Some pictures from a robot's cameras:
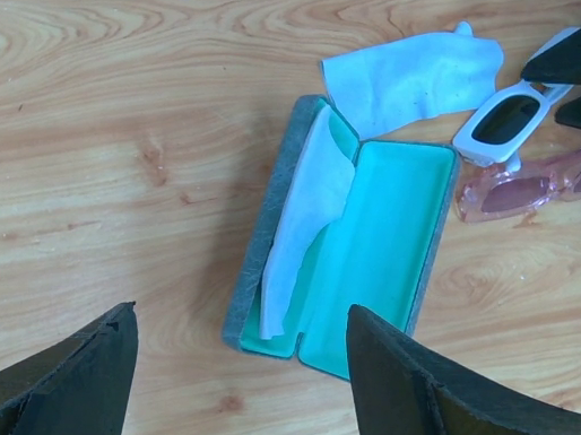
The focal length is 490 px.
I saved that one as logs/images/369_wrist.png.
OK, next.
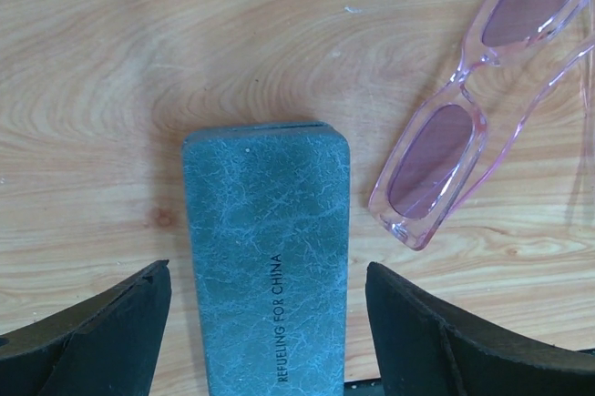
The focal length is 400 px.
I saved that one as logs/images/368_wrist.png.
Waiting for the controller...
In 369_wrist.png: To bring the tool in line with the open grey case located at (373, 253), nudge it right.
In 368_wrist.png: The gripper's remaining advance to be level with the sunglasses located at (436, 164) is 2.5 inches.
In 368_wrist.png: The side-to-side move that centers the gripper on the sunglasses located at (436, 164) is 3.2 inches to the right.
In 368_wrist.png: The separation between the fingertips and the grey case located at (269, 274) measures 0.6 inches.
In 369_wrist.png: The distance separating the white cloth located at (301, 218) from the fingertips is 6.0 inches.
